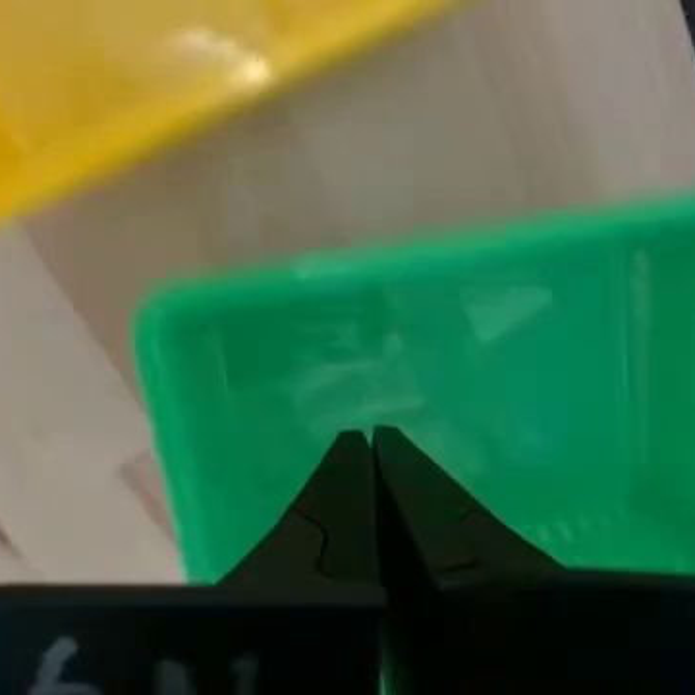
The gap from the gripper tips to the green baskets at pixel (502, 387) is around twelve centimetres.
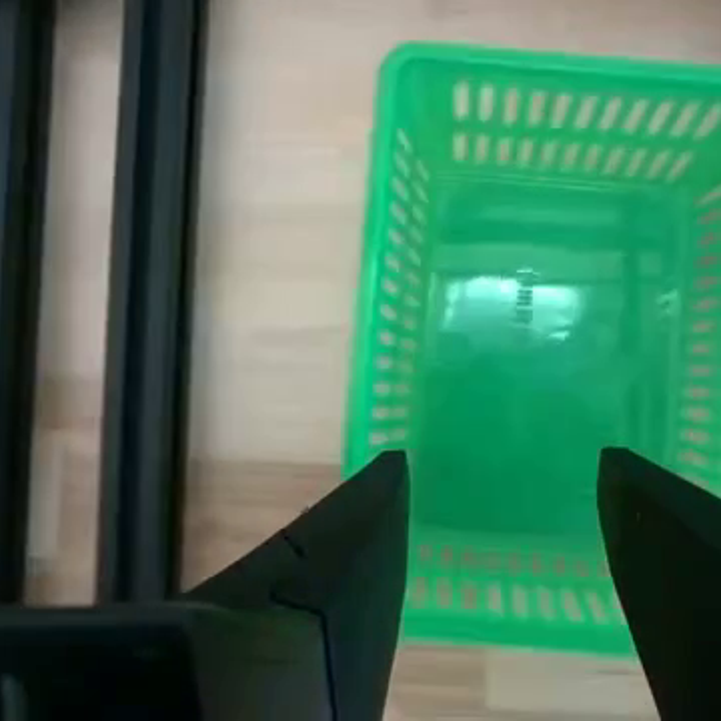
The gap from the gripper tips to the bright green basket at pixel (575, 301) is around thirteen centimetres.
